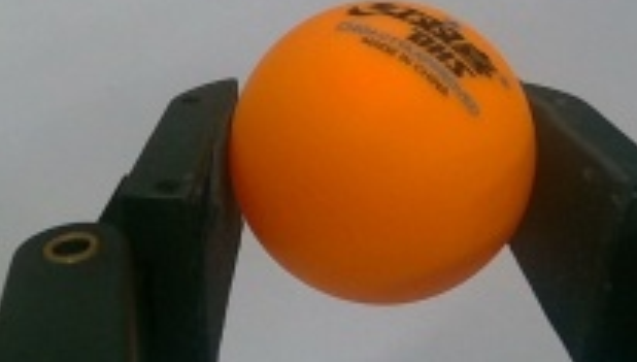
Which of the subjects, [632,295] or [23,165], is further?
[23,165]

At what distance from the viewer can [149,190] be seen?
76mm

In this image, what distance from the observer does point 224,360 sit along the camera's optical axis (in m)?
0.23

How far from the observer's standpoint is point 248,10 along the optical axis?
305 mm

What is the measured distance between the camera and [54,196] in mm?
249

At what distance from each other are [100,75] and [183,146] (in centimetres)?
20.8

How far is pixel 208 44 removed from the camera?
29.2 centimetres

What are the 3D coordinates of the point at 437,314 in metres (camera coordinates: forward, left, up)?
(0.253, -0.044, -0.049)

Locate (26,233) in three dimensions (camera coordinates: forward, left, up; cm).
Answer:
(24.0, 10.5, -1.9)

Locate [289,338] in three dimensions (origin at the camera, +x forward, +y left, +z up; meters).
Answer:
(0.240, 0.010, -0.055)

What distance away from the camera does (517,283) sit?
0.868 ft

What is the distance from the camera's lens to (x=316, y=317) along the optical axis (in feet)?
0.80

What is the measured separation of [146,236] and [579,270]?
0.05 meters

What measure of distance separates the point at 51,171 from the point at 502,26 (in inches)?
8.62

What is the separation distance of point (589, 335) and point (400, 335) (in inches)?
6.70

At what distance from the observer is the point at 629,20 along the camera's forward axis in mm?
347

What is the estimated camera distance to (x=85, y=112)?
0.876 feet

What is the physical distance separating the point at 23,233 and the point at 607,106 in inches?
10.18

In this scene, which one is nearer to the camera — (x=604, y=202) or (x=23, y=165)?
(x=604, y=202)

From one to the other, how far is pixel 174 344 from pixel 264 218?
0.064 ft
